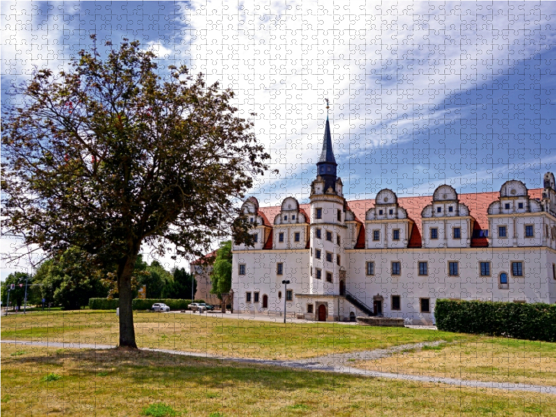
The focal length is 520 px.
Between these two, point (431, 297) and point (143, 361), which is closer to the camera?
point (143, 361)

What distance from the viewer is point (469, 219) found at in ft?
149

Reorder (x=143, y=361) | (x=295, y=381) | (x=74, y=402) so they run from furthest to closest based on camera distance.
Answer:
(x=143, y=361) > (x=295, y=381) > (x=74, y=402)

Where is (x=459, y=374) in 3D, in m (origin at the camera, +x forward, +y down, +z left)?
(14.89, 4.73, -5.15)

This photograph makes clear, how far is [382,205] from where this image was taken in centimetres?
4956

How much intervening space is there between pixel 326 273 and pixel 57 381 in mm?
37829

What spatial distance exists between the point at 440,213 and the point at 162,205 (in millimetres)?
34389

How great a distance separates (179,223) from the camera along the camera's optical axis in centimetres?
1912

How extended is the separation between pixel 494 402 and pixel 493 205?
36.6 meters

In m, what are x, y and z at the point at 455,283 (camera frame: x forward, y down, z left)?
(44.88, 6.40, -15.21)

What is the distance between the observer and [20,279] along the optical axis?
66.2 meters

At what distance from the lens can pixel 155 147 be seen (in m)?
16.8

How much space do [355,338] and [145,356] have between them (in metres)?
14.0

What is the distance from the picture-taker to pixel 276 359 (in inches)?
719

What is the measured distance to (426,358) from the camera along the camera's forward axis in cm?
1941

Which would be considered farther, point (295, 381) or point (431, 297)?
point (431, 297)

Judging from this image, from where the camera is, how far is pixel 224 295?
193 feet

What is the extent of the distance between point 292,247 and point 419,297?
1300 centimetres

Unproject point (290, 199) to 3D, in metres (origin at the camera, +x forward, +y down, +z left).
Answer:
(53.38, -0.88, -1.31)

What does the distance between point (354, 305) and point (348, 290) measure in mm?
1765

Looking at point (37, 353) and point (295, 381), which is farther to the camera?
point (37, 353)

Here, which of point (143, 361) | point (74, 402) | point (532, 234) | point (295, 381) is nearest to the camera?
point (74, 402)

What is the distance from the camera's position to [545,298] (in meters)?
41.1
